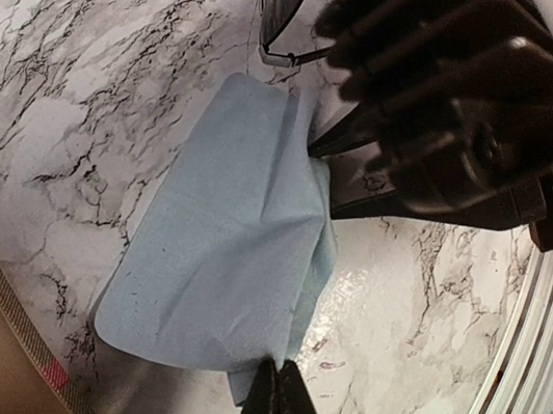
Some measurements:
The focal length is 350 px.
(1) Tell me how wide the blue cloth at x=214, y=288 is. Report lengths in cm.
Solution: around 8.2 cm
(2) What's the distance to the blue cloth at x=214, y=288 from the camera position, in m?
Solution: around 0.128 m
